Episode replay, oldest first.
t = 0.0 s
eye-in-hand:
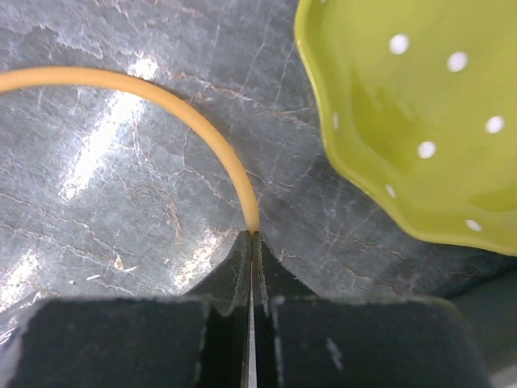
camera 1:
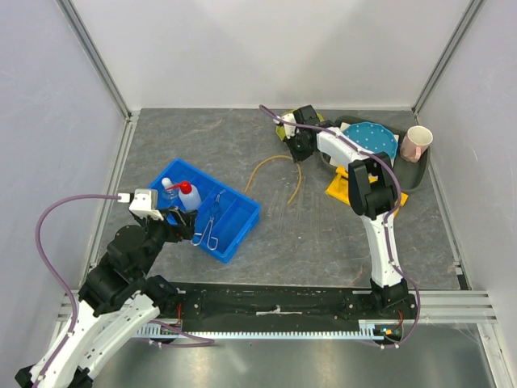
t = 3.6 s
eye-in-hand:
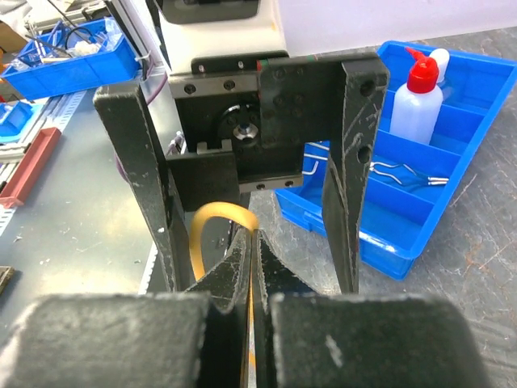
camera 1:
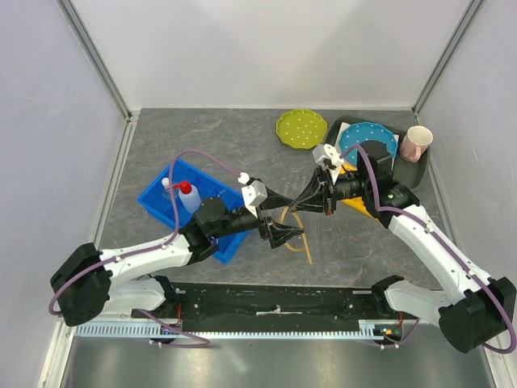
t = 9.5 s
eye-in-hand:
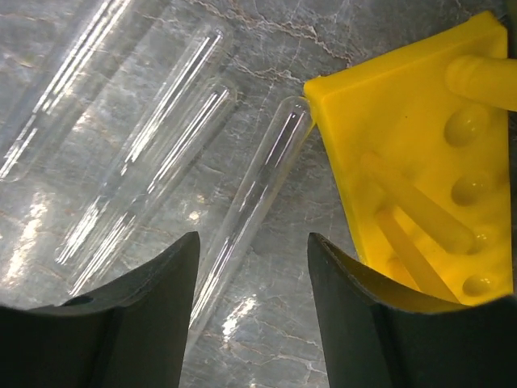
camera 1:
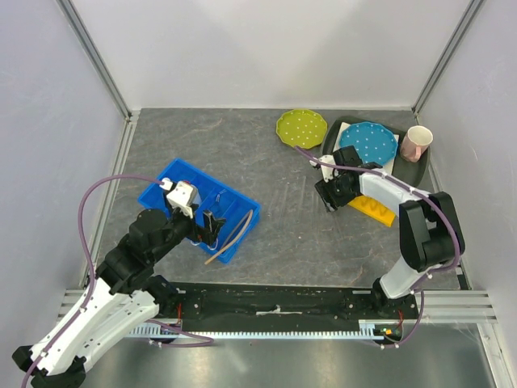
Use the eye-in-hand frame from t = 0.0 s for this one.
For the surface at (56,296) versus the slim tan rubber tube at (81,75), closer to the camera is the slim tan rubber tube at (81,75).
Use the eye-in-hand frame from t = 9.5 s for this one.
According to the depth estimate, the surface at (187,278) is 120 mm from the camera.
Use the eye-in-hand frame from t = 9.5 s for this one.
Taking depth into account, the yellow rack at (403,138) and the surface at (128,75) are 124 mm apart.
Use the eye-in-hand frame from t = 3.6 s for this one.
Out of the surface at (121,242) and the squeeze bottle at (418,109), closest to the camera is the squeeze bottle at (418,109).
